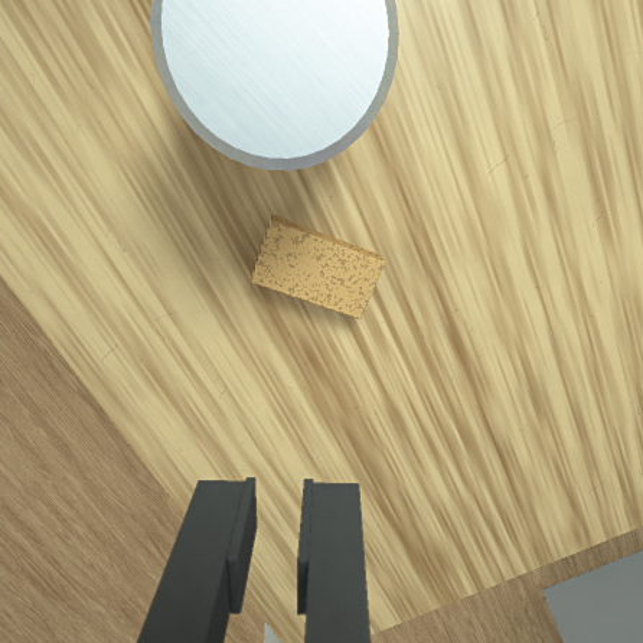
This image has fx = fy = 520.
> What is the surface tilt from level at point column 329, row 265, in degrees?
roughly 0 deg
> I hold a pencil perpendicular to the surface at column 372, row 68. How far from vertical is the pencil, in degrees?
roughly 0 deg
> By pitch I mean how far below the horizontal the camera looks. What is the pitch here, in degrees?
roughly 69 deg
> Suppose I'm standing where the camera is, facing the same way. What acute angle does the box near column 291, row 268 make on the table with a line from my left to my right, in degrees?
roughly 21 deg
